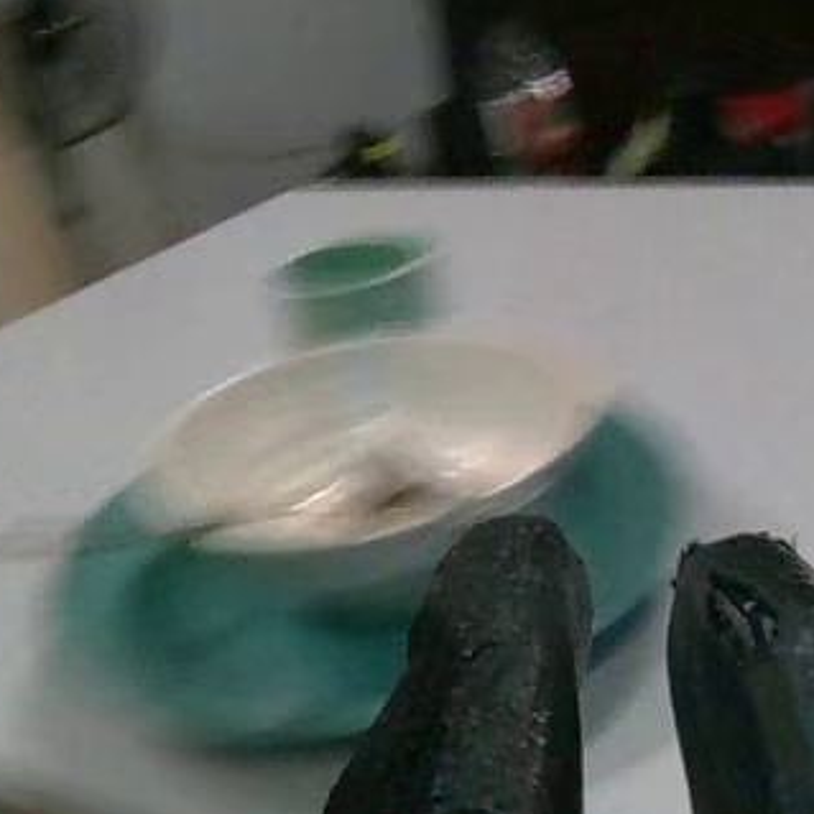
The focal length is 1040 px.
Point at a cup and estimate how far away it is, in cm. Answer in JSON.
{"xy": [348, 289], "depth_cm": 47.4}
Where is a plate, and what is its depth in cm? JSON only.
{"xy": [190, 641], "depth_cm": 37.1}
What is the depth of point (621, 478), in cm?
39.6
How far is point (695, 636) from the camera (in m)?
0.08
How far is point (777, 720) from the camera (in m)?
0.07
